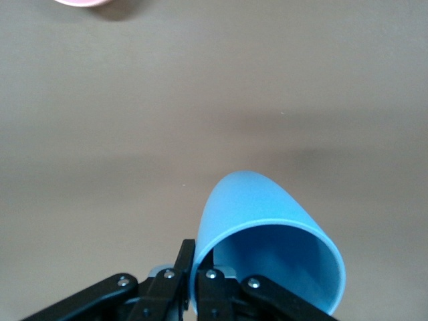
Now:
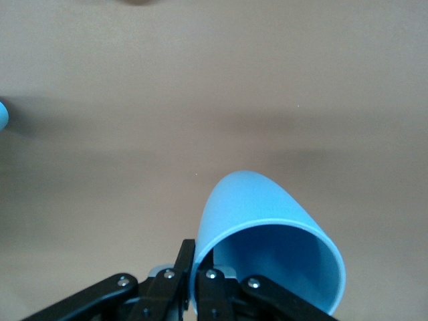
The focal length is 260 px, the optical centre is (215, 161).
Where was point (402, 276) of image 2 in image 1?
[402, 280]
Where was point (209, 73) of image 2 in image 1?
[191, 84]
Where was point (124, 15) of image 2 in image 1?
[102, 30]
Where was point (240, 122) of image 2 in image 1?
[225, 131]
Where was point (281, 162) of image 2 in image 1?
[269, 169]
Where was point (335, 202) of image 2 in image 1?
[328, 208]
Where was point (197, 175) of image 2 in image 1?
[185, 186]
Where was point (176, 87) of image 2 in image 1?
[158, 100]
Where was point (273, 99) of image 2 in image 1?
[258, 107]
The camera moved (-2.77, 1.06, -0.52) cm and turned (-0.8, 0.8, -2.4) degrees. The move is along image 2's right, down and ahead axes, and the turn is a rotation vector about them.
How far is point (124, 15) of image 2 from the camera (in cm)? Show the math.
Same point in image 1: (102, 30)
Lens distortion: small
With the camera's turn undone = (102, 30) rotated by (0.8, -0.8, 2.4) degrees = (103, 20)
Parallax in x = 103 - 124 = -21 px
Pixels from centre = 103 - 215 = -112 px
Depth = (focal length × move right - pixels from centre × move ahead) / parallax = (260 × (-2.77) - (-112) × (-0.52)) / (-21) = (-720.2 - 58.24) / (-21) = -778.44 / (-21) = 37.1 cm
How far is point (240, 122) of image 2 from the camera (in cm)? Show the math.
Same point in image 1: (225, 131)
Lens distortion: small
With the camera's turn undone = (225, 131) rotated by (0.8, -0.8, 2.4) degrees = (223, 128)
Parallax in x = 223 - 240 = -17 px
Pixels from centre = 223 - 215 = 8 px
Depth = (focal length × move right - pixels from centre × move ahead) / parallax = (260 × (-2.77) - 8 × (-0.52)) / (-17) = (-720.2 - (-4.16)) / (-17) = -716.04 / (-17) = 42.1 cm
